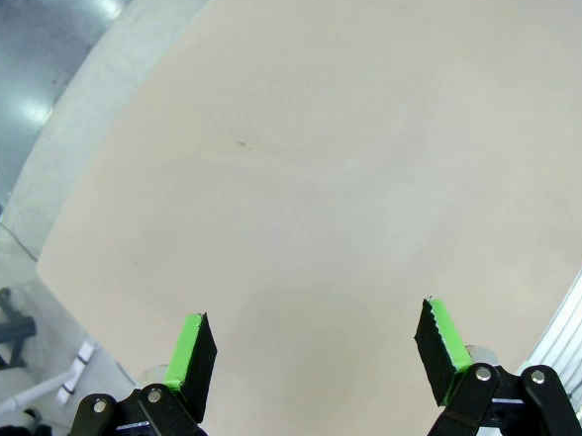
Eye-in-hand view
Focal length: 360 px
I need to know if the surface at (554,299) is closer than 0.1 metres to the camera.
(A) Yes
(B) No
B
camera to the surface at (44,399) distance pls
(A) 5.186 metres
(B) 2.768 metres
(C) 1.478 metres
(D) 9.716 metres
C
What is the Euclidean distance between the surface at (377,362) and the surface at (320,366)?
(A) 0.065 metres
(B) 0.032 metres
A
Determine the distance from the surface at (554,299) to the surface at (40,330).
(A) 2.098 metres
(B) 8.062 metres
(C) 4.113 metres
A
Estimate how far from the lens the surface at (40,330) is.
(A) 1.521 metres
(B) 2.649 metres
A
